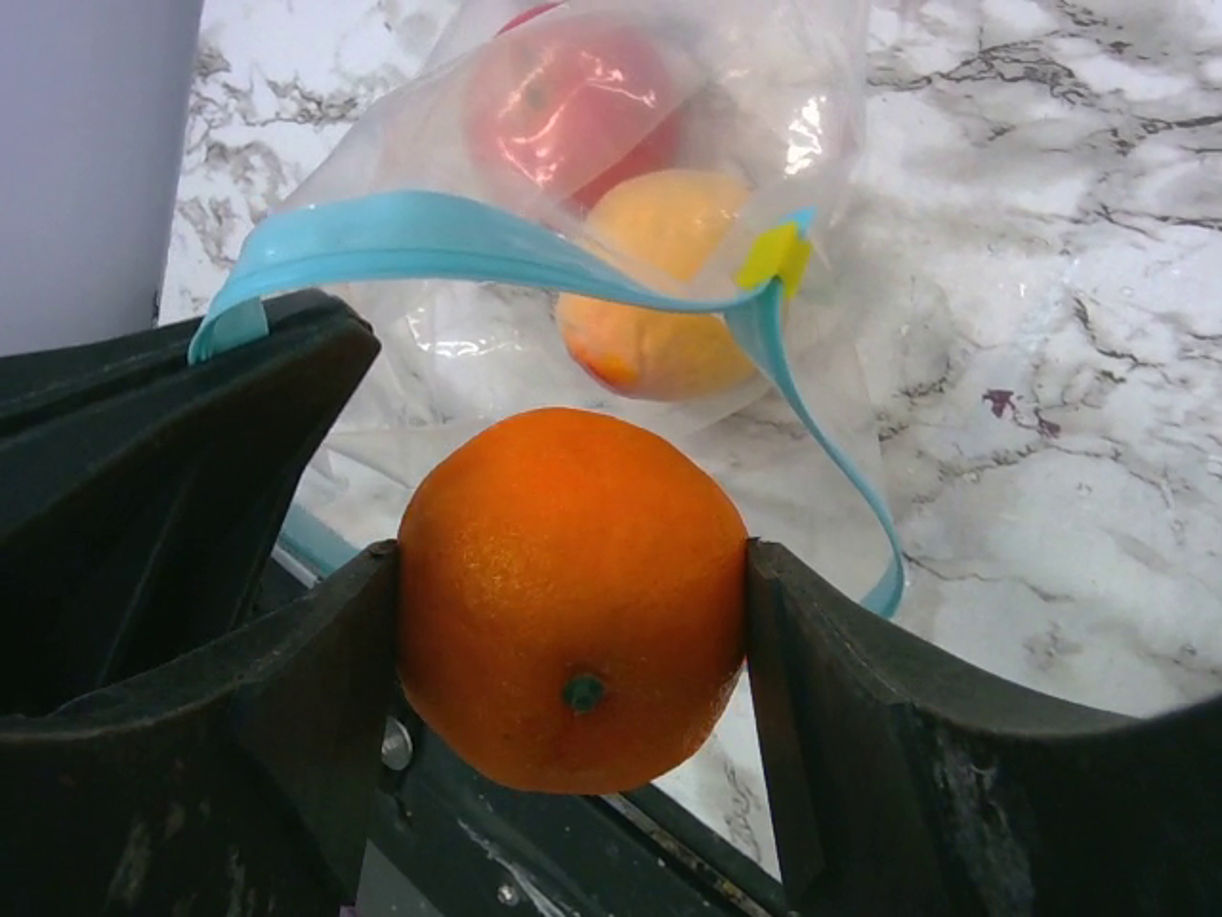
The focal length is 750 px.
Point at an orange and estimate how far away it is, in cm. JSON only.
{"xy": [575, 587], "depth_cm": 11.8}
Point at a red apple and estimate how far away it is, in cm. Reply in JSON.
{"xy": [575, 100], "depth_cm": 23.9}
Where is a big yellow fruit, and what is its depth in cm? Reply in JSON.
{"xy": [669, 218], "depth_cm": 22.6}
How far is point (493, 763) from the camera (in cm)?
12.4
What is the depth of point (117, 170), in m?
0.514
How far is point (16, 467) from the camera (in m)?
0.094
